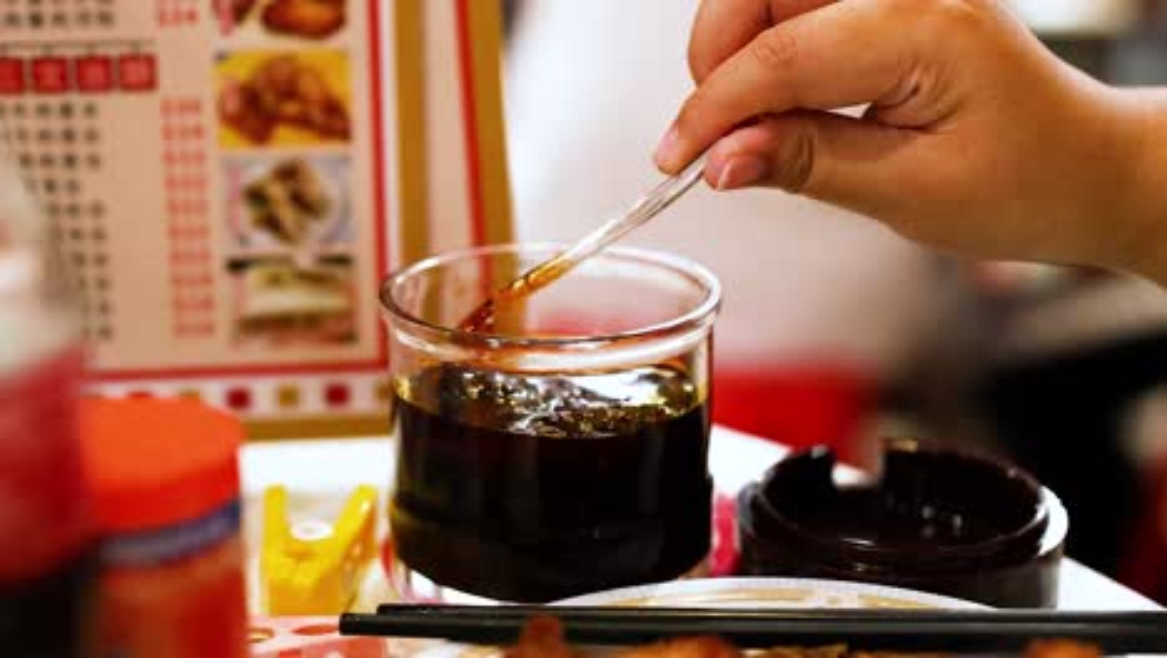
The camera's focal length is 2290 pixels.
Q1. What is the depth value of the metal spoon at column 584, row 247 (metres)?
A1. about 0.561 meters

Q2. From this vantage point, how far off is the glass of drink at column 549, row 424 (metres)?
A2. about 0.526 meters

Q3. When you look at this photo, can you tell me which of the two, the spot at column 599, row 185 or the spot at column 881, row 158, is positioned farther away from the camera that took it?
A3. the spot at column 599, row 185

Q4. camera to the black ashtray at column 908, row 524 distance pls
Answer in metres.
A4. about 0.569 meters

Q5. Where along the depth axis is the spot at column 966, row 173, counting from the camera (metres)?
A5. about 0.560 meters

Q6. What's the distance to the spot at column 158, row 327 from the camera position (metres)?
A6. about 0.641 meters

